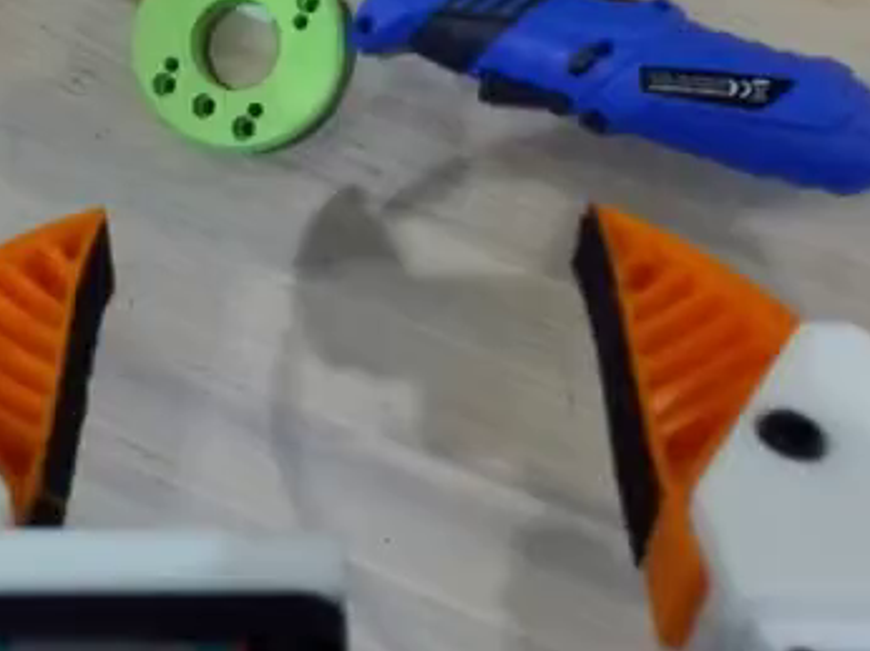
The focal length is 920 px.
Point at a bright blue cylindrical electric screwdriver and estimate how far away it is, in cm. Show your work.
Position in the image: (577, 51)
Edge pixels: (647, 137), (681, 11)
Size in the image = √((681 − 647)² + (137 − 11)²) = 131 px
Physical size ≈ 4.8 cm
Depth = focal length × physical size ÷ size in the image = 920 × 4.8 ÷ 131 = 33.7 cm
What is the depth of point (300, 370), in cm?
39.4
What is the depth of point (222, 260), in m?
0.40
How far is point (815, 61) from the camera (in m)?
0.32
